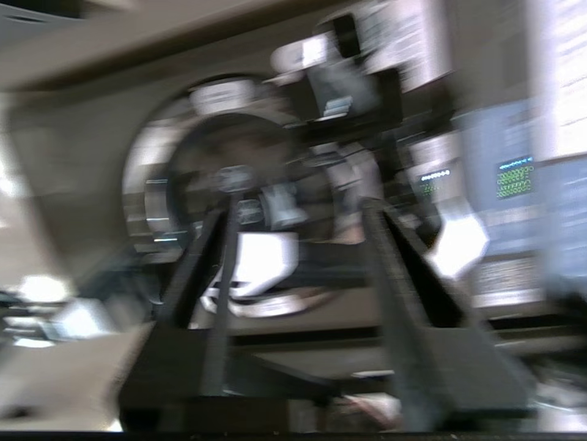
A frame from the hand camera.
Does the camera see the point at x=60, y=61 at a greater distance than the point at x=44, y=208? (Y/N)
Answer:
N.
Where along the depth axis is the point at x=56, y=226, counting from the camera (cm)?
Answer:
100.9
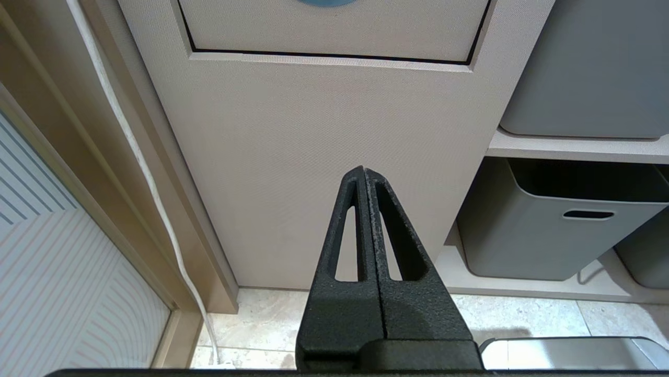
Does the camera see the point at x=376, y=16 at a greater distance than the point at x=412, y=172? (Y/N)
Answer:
N.
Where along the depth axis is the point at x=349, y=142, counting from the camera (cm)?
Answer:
44.8
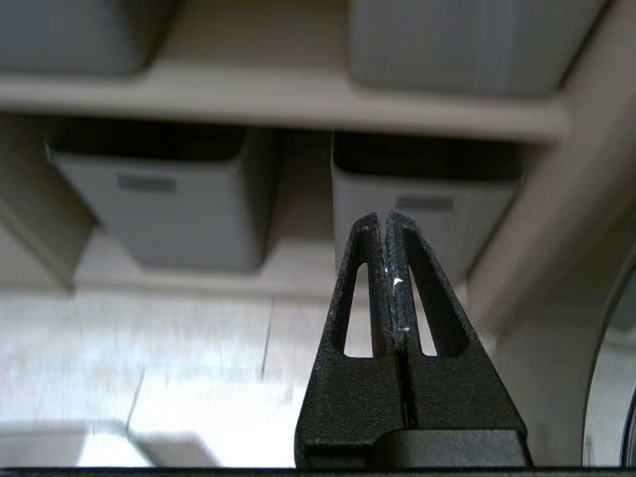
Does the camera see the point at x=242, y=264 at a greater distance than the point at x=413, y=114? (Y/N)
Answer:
Y.
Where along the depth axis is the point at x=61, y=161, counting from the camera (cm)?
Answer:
58.2
